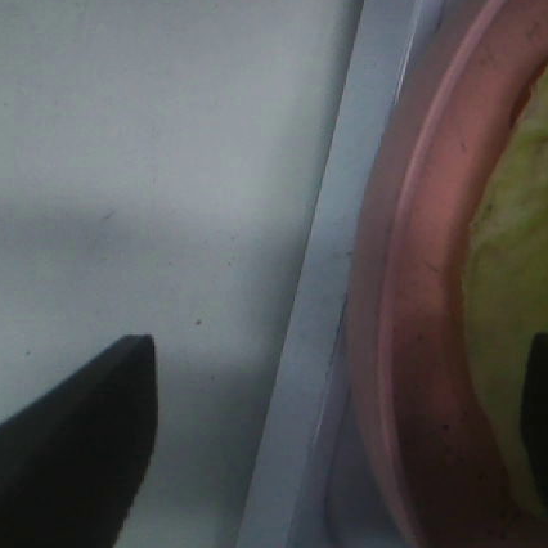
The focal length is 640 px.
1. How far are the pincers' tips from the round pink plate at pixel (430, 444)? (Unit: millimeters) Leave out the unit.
53
